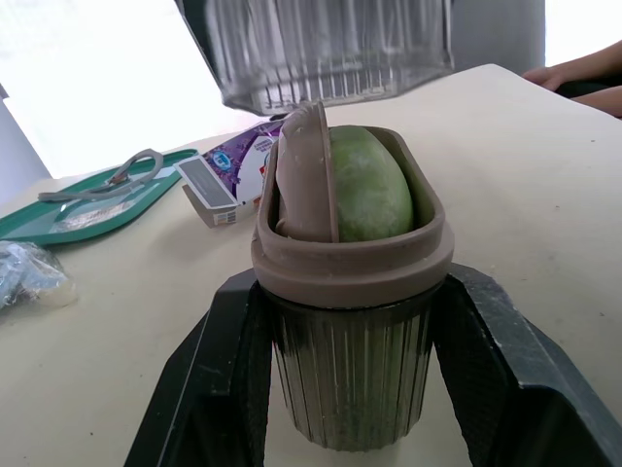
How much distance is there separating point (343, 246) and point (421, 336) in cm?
3.1

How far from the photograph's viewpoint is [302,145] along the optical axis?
73mm

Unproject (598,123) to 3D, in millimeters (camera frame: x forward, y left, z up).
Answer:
(266, -201, 79)

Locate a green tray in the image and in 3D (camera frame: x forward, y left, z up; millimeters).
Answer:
[58,209], at (468, 317, 31)

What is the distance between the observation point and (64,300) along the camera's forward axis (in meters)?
0.276

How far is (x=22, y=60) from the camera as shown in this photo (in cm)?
82.4

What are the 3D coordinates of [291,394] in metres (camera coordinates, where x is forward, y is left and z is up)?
(0.097, 0.006, -0.041)

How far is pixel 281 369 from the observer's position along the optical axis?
0.096m

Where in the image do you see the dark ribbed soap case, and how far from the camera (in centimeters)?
[352, 390], 8.3 centimeters

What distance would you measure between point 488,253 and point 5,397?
0.267m

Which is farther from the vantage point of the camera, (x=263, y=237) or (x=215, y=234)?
(x=215, y=234)

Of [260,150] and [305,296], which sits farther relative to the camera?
[260,150]

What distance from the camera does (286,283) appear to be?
0.226 ft

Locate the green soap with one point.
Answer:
(370, 190)

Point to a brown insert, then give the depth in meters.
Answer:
(306, 175), 0.070 meters

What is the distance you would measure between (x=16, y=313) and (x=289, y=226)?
1.063ft

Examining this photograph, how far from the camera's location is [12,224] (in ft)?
1.486

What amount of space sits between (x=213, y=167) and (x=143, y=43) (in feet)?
2.270

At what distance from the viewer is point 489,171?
251 mm

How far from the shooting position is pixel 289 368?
0.292 feet

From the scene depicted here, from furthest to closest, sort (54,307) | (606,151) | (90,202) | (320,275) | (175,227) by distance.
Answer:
(90,202) > (175,227) > (54,307) > (606,151) > (320,275)
